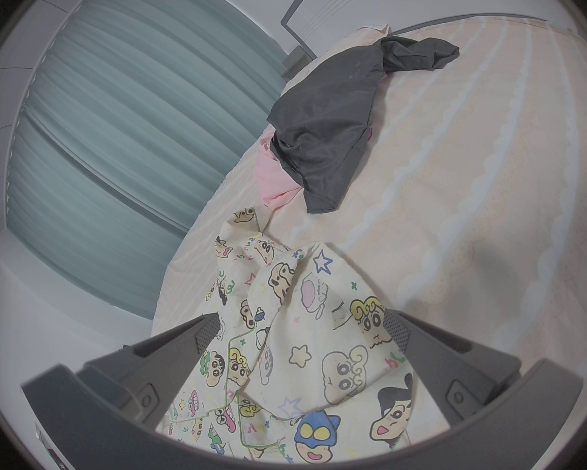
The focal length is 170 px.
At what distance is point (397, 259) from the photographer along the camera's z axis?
135mm

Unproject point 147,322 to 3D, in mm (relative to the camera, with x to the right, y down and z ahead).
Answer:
(-2029, 1232, 1845)

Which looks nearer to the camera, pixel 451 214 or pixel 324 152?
pixel 451 214

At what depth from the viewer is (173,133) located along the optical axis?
41.24 inches

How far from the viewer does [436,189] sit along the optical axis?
0.429 feet

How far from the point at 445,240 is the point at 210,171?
60.08 inches

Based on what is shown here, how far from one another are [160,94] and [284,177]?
1.449 metres

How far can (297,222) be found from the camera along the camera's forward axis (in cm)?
26.0

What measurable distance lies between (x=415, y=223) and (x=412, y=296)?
0.064 meters

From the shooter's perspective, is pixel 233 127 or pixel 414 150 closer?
pixel 414 150

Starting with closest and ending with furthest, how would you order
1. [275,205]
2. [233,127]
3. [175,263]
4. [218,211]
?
[275,205] < [218,211] < [175,263] < [233,127]

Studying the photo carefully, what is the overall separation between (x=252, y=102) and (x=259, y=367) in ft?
5.095

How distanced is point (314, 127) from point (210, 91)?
1.358m

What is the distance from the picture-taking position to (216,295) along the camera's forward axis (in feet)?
0.979

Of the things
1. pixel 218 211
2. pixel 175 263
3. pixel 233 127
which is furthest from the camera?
pixel 233 127

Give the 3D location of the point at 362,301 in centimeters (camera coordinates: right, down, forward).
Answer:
(5.6, 5.4, 13.3)

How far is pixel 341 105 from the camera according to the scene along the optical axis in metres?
0.212

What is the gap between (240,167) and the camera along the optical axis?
0.867 metres

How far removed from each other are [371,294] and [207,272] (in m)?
0.444

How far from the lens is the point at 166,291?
843 mm

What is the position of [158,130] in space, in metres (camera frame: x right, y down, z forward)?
(-1.029, -0.777, 0.993)

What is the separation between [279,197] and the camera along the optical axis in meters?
0.312

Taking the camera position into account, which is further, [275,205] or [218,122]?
[218,122]
